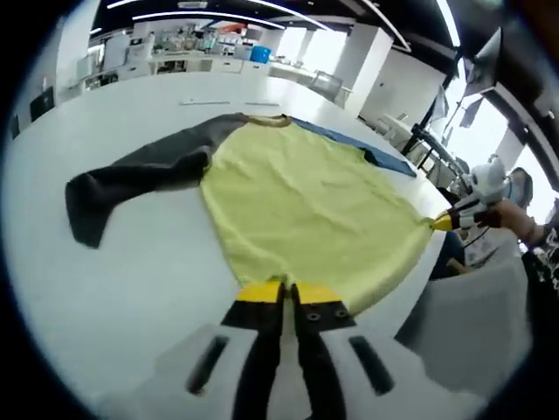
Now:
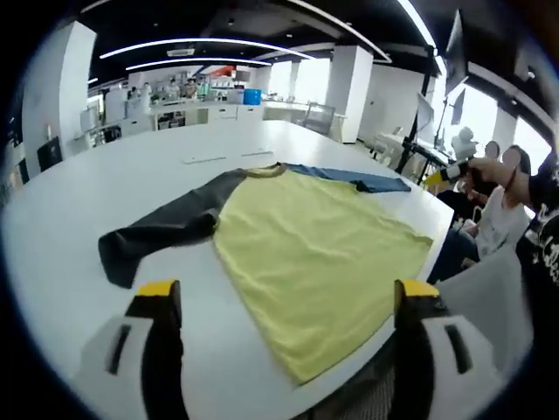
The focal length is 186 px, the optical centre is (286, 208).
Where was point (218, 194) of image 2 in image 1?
[214, 135]
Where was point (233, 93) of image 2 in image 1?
[241, 49]
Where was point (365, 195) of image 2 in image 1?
[372, 167]
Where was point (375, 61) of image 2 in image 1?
[393, 46]
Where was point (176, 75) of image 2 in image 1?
[184, 27]
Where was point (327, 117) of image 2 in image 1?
[334, 88]
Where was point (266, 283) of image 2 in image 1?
[261, 244]
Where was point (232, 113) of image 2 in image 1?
[237, 68]
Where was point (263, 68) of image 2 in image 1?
[275, 31]
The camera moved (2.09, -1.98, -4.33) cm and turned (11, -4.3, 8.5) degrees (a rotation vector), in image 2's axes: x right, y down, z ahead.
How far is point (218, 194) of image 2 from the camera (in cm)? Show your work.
Same point in image 1: (214, 135)
Lens distortion: too large to triangulate
Depth ≈ 35.5 cm
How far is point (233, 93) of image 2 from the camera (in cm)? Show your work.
Same point in image 1: (241, 49)
Lens distortion: too large to triangulate
Depth ≈ 238.8 cm
